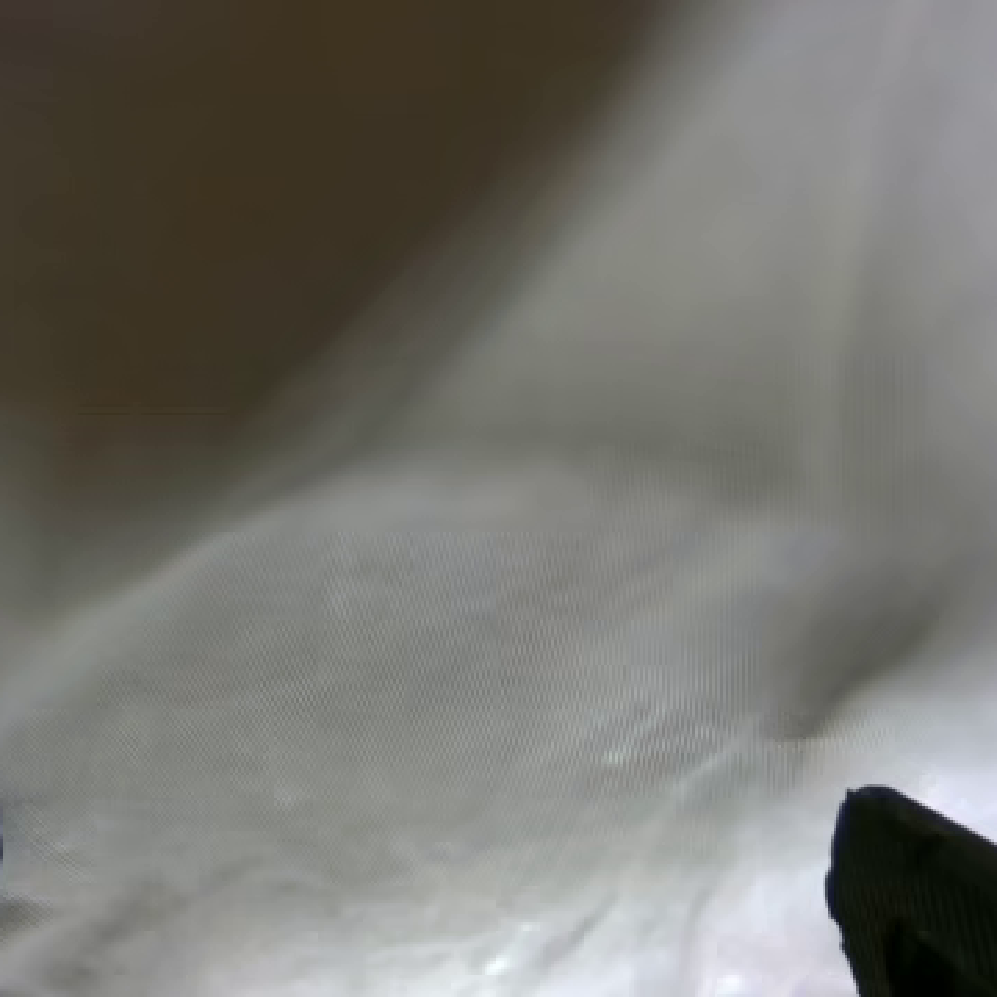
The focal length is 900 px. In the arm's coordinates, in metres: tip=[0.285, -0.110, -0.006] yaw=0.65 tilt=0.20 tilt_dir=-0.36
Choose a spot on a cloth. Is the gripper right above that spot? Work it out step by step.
Cloth: at (472, 438)
Where the gripper would land: (396, 777)
Offset right in the picture ≈ 0.007 m
Offset up in the picture ≈ 0.044 m
Picture right, in the arm's axes = (cos(yaw), sin(yaw)) = (cos(0.65), sin(0.65)) = (0.796, 0.605)
Picture up, in the arm's axes = (-sin(yaw), cos(yaw)) = (-0.605, 0.796)
Move = offset right × picture right + offset up × picture up = 0.007 × (0.796, 0.605) + 0.044 × (-0.605, 0.796) = (-0.021, 0.039) m
Goal = tip + move = (0.285, -0.110) + (-0.021, 0.039) = (0.264, -0.071) m
Length of the move = √((-0.021)² + 0.039²) = 0.044 m
Lined up (within 0.02 m)? 0.044 ≥ 0.02, so no
